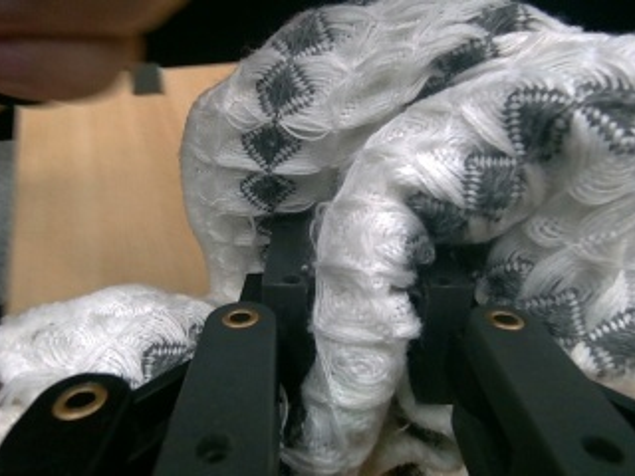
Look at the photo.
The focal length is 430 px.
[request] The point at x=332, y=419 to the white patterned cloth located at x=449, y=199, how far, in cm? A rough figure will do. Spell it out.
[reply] four centimetres
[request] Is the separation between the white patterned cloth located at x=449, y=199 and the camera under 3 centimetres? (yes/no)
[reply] no
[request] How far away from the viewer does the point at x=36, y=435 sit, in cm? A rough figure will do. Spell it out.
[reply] five centimetres
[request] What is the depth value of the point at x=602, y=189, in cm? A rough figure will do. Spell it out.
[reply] seven centimetres
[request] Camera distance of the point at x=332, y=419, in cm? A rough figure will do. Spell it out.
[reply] eight centimetres
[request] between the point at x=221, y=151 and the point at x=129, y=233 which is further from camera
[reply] the point at x=129, y=233
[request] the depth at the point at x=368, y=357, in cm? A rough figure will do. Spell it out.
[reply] seven centimetres
